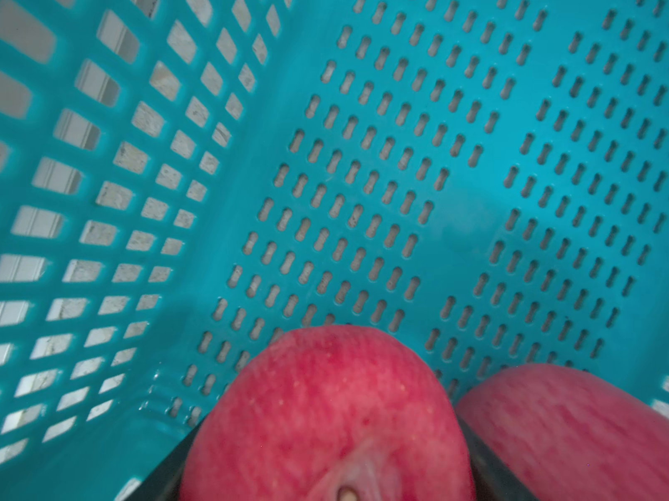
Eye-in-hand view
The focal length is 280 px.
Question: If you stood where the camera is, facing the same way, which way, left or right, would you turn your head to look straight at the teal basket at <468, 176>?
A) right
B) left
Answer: A

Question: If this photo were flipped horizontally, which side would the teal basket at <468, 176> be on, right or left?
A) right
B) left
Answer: B

